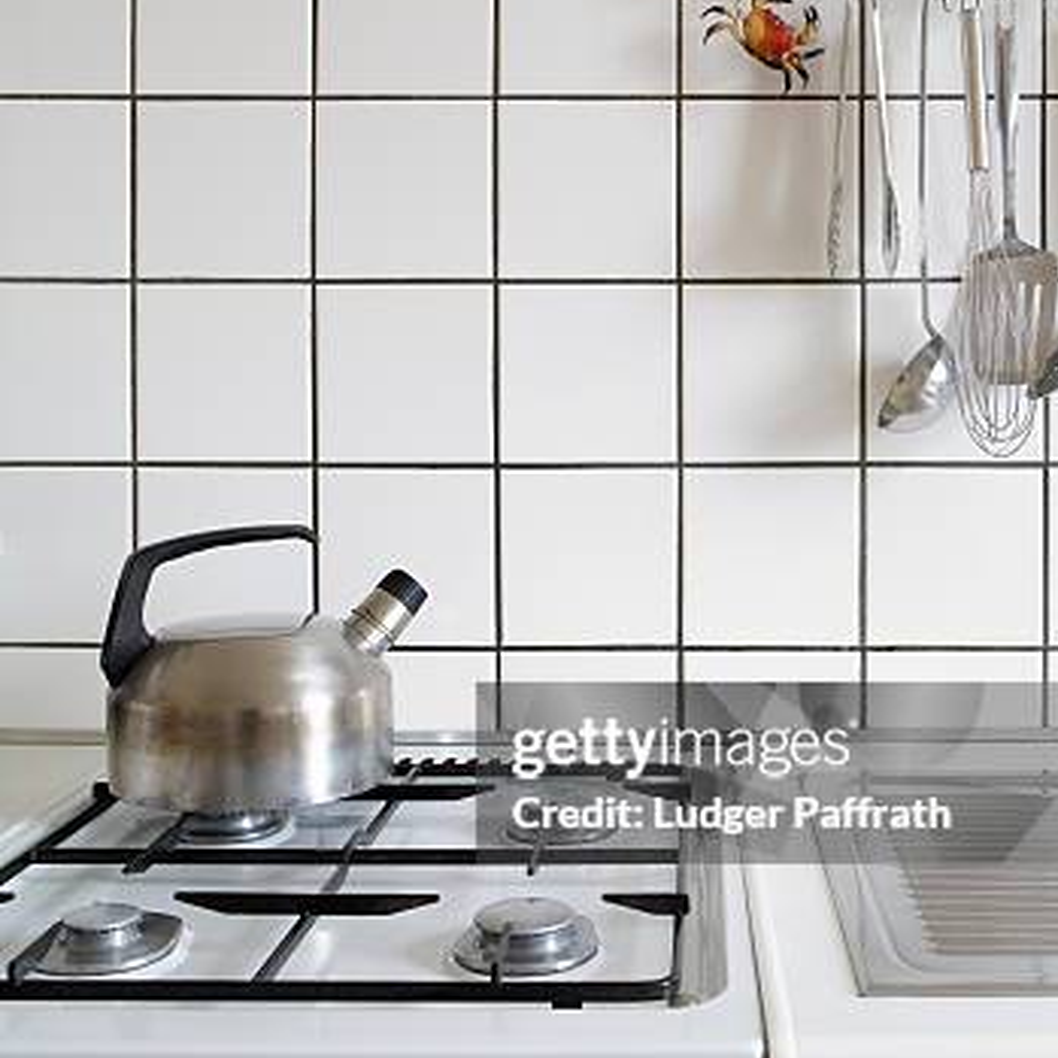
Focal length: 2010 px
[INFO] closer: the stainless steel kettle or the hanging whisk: the stainless steel kettle
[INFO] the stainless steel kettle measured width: 0.19 meters
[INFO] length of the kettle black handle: 0.16 meters
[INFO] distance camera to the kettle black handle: 1.44 meters
